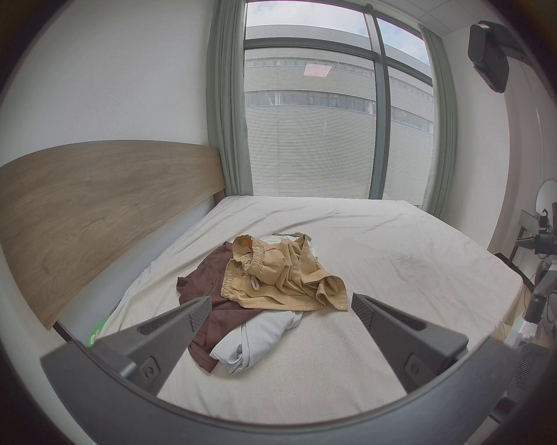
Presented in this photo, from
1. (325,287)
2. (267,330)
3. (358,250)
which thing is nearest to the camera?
(267,330)

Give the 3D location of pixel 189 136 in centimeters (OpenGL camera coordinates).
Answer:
(-63.6, 61.3, -87.9)

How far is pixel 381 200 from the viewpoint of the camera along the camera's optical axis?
1.40m

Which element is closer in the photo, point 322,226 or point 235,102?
point 322,226

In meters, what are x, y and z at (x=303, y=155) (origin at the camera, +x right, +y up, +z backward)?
(0.241, 0.671, -1.410)

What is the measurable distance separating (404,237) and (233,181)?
4.554 ft

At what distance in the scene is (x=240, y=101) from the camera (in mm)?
1049

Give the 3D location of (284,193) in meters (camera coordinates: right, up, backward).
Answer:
(0.056, 0.306, -1.541)

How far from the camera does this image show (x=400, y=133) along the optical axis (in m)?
1.18

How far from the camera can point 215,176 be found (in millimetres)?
1170

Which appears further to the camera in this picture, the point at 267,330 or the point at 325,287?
the point at 325,287

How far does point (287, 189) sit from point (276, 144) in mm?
472

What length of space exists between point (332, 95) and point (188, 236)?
1725mm

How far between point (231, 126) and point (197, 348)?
1448 millimetres

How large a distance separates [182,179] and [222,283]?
67.7 centimetres

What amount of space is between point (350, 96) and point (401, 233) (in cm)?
141.1

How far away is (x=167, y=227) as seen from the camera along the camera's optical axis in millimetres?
637

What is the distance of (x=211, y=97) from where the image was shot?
3.385 ft

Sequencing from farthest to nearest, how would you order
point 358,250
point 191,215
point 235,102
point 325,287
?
1. point 235,102
2. point 191,215
3. point 358,250
4. point 325,287

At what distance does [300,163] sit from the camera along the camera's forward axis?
56.62 inches

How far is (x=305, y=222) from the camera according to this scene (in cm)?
84.5

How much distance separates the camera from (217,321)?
0.853 ft

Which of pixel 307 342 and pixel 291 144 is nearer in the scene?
pixel 307 342
